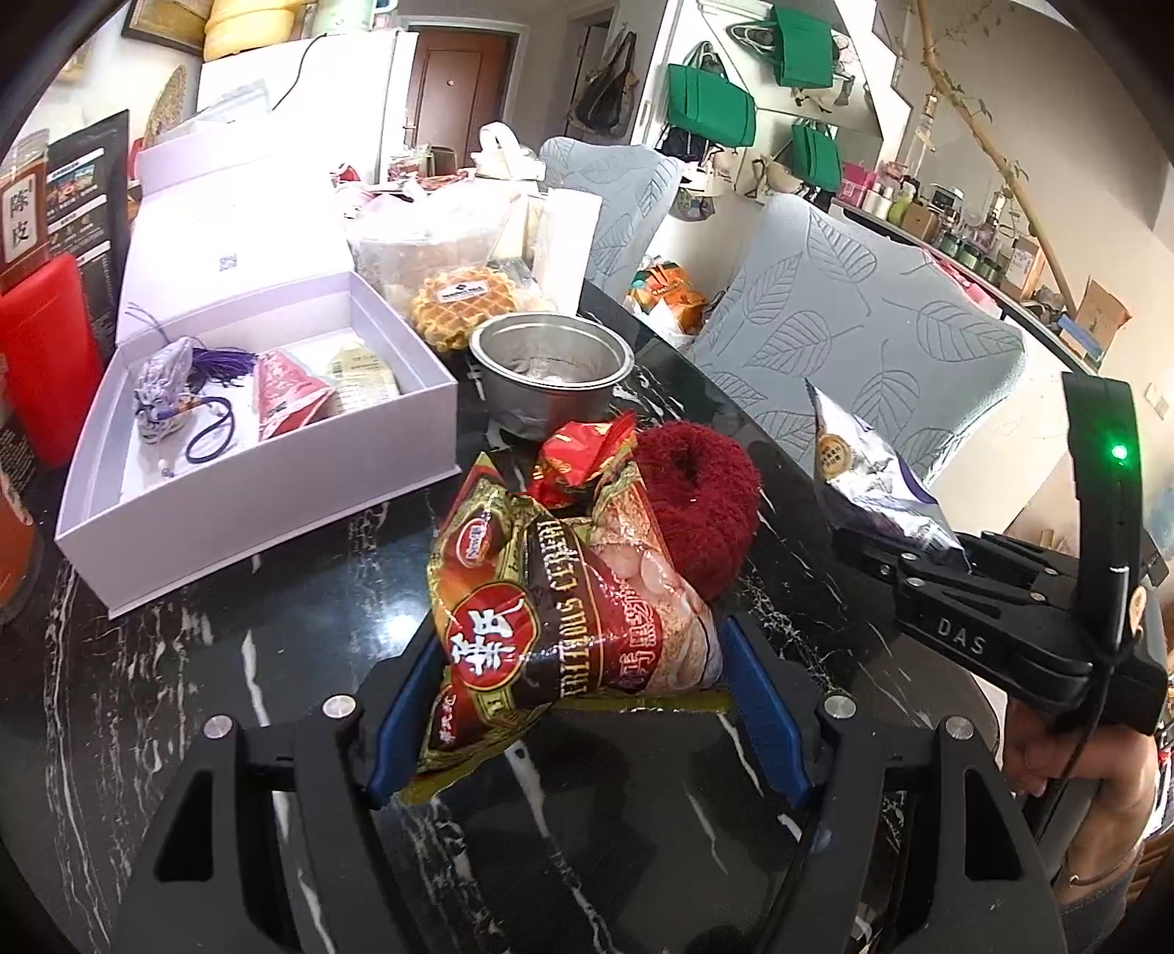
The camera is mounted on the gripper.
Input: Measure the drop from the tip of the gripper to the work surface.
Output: 58 millimeters
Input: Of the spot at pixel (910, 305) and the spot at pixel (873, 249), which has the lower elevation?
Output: the spot at pixel (910, 305)
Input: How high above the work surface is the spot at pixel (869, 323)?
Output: 78 millimeters
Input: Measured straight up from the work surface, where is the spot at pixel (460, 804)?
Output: 0 millimeters
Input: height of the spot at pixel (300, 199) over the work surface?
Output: 117 millimeters
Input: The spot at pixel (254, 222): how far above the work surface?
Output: 107 millimeters
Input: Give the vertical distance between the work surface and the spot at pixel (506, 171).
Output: 130 millimeters
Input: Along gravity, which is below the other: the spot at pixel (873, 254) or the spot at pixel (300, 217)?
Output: the spot at pixel (300, 217)
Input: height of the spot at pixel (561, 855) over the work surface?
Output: 0 millimeters
